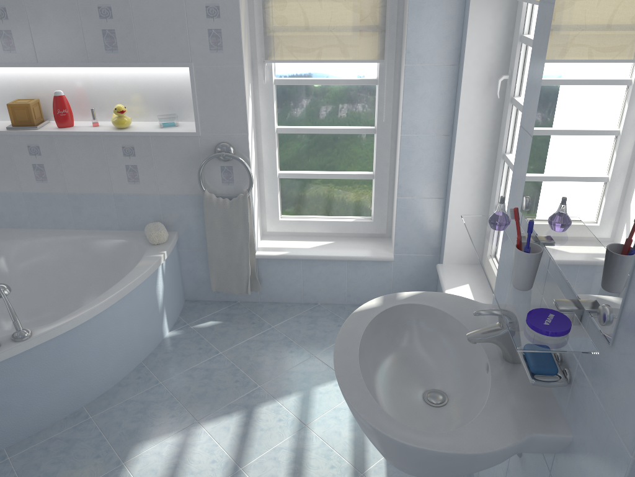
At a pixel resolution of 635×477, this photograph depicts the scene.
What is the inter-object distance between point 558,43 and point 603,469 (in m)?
0.93

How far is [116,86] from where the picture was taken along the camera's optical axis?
289 cm

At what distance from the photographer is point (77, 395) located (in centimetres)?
242

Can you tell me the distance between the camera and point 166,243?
2.90m

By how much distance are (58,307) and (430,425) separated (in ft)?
7.70

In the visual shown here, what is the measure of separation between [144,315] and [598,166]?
221cm

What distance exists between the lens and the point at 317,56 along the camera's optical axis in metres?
2.74

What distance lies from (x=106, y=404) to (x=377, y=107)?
1938 mm

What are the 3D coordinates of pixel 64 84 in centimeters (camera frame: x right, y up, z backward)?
(-134, 81, -291)

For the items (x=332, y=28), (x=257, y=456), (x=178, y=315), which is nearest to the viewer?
(x=257, y=456)

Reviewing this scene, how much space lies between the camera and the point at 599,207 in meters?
1.07

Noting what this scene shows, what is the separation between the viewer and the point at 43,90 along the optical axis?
2.93m

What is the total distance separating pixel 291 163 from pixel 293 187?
0.46 ft

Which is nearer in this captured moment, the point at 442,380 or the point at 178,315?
the point at 442,380

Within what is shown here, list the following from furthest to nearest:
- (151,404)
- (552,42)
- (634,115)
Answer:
1. (151,404)
2. (552,42)
3. (634,115)

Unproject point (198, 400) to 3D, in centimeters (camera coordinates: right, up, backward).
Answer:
(-54, -73, -249)

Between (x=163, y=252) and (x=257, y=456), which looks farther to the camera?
(x=163, y=252)

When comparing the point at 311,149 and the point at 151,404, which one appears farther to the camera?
the point at 311,149

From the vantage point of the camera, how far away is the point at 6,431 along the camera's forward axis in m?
2.23

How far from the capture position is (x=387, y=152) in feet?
9.69

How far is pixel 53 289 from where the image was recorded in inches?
118

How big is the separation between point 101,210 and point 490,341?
2335mm

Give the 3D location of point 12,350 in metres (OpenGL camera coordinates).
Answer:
(-1.18, -0.43, -2.13)
